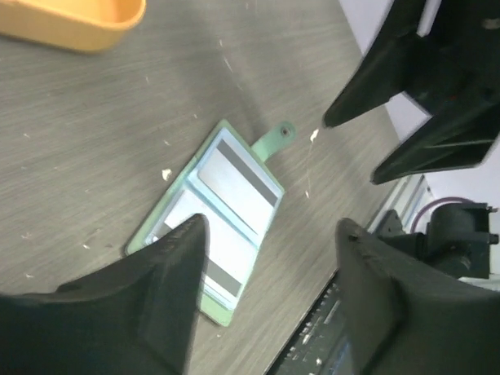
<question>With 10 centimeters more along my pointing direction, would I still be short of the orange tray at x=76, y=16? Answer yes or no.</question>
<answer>yes</answer>
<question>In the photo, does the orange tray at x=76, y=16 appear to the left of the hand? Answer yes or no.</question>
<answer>yes</answer>
